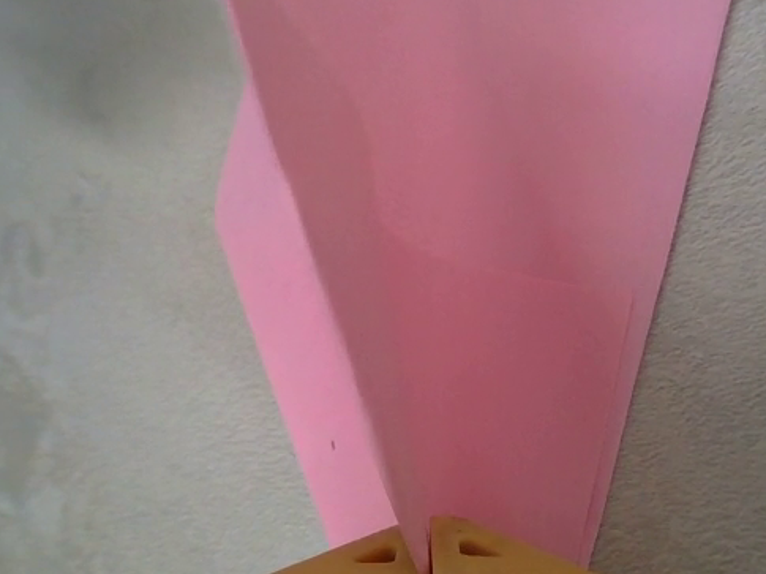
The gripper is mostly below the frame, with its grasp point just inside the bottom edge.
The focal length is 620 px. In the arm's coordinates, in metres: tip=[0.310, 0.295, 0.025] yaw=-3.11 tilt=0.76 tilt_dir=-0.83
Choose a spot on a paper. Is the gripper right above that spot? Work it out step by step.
Paper: at (463, 146)
Spot straight below the gripper: (472, 530)
Gap right in the picture ≈ 0.000 m
Gap up in the picture ≈ 0.065 m
Picture right, in the arm's axes = (cos(yaw), sin(yaw)) = (cos(-3.11), sin(-3.11)) = (-1.000, -0.032)
Picture up, in the arm's axes = (-sin(yaw), cos(yaw)) = (0.032, -1.000)
Move = gap right × picture right + gap up × picture up = 0.000 × (-1.000, -0.032) + 0.065 × (0.032, -1.000) = (0.002, -0.065) m
New position = tip + move = (0.310, 0.295) + (0.002, -0.065) = (0.312, 0.230) m
Length of the move = √(0.002² + (-0.065)²) = 0.065 m
Lined up (within 0.02 m)? 0.065 ≥ 0.02, so no
